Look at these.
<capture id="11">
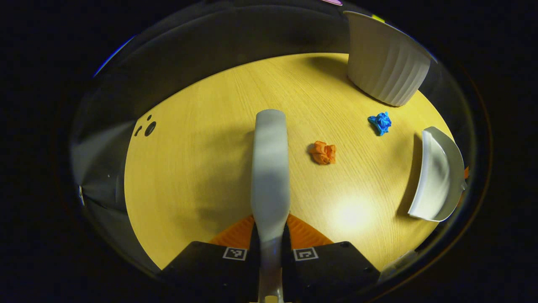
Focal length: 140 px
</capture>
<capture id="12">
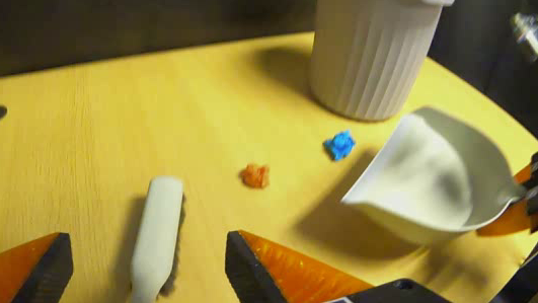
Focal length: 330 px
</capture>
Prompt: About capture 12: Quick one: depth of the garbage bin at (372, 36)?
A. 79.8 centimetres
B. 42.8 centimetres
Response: B

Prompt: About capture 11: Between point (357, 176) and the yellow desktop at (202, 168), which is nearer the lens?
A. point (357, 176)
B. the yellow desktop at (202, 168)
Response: A

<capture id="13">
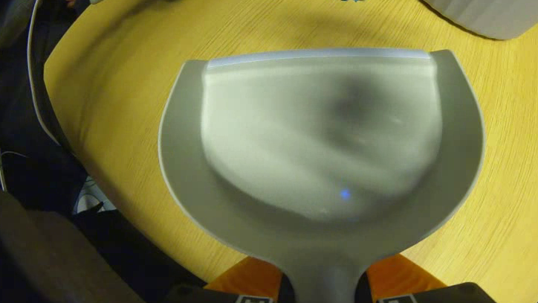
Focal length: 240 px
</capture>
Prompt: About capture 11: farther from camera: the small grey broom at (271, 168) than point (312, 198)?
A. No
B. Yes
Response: A

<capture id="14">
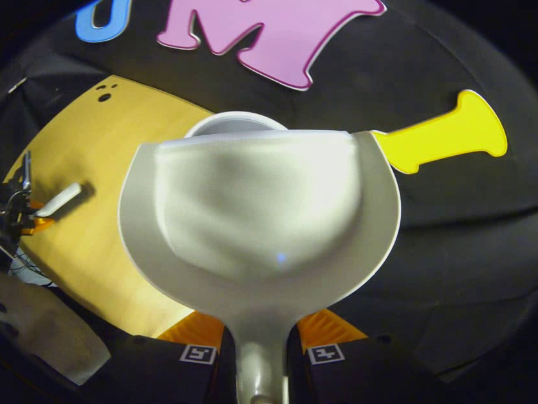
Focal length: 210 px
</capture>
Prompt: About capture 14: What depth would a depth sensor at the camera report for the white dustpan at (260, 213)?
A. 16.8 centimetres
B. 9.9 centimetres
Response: A

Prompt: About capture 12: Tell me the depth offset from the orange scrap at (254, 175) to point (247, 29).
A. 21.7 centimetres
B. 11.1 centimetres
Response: A

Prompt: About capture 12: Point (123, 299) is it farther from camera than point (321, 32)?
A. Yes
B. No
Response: B

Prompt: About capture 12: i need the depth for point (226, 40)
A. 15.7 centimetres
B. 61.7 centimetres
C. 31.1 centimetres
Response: B

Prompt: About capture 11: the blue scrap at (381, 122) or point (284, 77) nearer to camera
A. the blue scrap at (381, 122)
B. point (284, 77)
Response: A

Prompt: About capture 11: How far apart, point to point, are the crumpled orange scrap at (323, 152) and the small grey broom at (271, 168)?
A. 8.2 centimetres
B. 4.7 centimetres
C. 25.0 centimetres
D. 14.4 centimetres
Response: A

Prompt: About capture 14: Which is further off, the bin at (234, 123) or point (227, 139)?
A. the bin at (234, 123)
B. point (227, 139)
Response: A

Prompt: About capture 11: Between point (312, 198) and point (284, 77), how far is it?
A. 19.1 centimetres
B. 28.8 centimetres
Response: B

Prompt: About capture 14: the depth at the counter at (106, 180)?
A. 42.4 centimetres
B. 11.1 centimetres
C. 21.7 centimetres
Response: A

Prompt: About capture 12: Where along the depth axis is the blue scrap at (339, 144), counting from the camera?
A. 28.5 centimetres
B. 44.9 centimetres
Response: B

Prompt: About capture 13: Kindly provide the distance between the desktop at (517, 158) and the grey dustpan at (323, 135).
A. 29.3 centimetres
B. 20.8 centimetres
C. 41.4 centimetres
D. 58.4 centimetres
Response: B

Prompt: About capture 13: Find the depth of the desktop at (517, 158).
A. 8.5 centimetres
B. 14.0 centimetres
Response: B

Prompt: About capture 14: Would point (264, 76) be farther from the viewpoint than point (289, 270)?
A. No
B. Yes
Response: B

